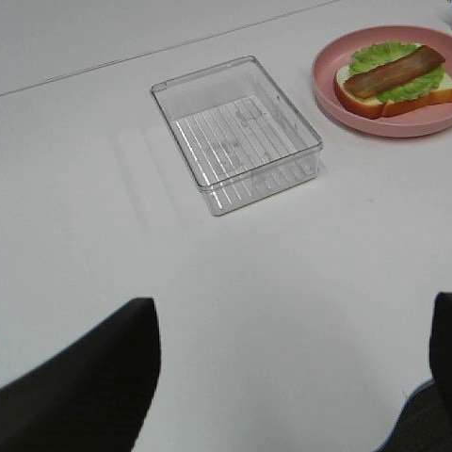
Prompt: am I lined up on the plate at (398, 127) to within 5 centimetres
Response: No.

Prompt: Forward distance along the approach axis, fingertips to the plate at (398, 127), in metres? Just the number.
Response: 0.408

